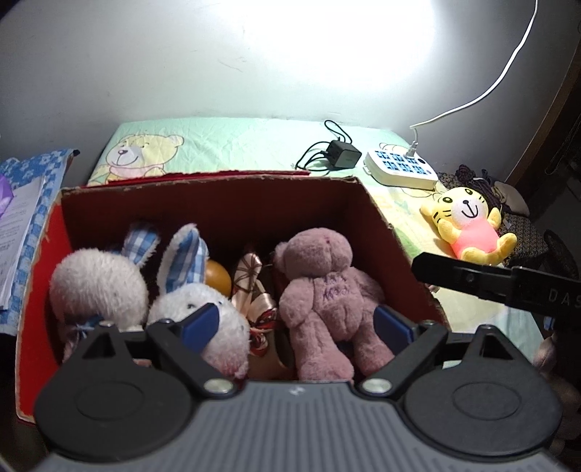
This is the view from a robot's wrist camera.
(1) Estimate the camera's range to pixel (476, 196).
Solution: roughly 16.6 inches
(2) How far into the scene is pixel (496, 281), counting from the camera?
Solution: roughly 4.1 inches
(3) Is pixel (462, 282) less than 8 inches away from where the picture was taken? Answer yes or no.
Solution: yes
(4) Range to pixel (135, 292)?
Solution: roughly 6.0 inches
